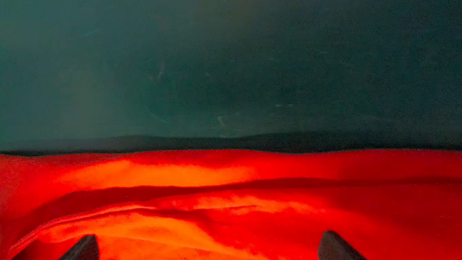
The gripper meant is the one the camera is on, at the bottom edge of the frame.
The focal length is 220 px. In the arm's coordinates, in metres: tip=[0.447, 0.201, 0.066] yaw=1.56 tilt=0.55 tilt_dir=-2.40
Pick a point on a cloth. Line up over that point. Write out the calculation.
Cloth: pixel (209, 226)
Spot straight below the gripper: (224, 209)
Error right in the image ≈ -0.010 m
Error up in the image ≈ -0.011 m
Image right, in the arm's axes = (cos(yaw), sin(yaw)) = (cos(1.56), sin(1.56)) = (0.011, 1.000)
Image up, in the arm's axes = (-sin(yaw), cos(yaw)) = (-1.000, 0.011)
Move = error right · image right + error up · image up = -0.010 · (0.011, 1.000) + (-0.011) · (-1.000, 0.011) = (0.011, -0.010) m
New position = tip + move = (0.447, 0.201) + (0.011, -0.010) = (0.458, 0.191) m
Length of the move = √(0.011² + (-0.010)²) = 0.015 m
Lined up before moving (within 0.02 m)? 0.015 < 0.02, so yes
